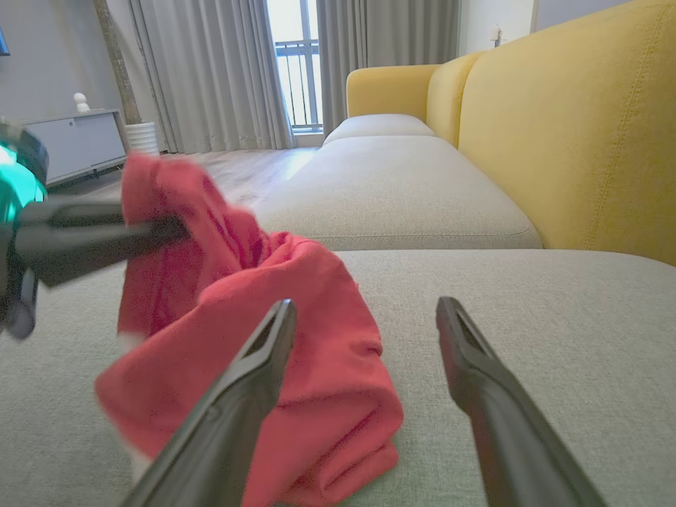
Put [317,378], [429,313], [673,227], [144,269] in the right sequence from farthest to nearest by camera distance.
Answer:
1. [673,227]
2. [429,313]
3. [144,269]
4. [317,378]

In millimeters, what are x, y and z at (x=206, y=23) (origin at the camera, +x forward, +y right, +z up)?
(3412, -1214, 2130)

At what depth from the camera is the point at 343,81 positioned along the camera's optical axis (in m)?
3.45

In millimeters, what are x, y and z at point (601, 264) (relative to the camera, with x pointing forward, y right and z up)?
(378, 304, -12)

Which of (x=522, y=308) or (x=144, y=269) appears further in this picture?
(x=522, y=308)

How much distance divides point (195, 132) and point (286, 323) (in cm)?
418.6

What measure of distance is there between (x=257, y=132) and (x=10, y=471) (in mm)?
3865

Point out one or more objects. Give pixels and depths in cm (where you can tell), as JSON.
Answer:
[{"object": "yellow backrest", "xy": [614, 127], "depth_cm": 46.5}, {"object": "grey wall", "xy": [51, 70], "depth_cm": 264.4}, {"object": "pale wood floor", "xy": [262, 165]}, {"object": "bright window", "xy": [293, 64]}, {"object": "low white cabinet", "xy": [75, 144], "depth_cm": 239.1}]

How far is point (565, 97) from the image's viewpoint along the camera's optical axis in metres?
0.58

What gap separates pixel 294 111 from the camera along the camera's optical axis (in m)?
3.77

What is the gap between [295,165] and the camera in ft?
9.62

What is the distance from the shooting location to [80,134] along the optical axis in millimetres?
2428

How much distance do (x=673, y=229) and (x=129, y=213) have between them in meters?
0.67

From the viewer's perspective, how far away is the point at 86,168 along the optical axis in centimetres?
247.5

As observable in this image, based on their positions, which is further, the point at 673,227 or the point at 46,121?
the point at 46,121

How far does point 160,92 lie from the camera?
368.2cm

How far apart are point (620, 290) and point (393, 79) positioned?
2.61 metres

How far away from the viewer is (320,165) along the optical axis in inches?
40.12
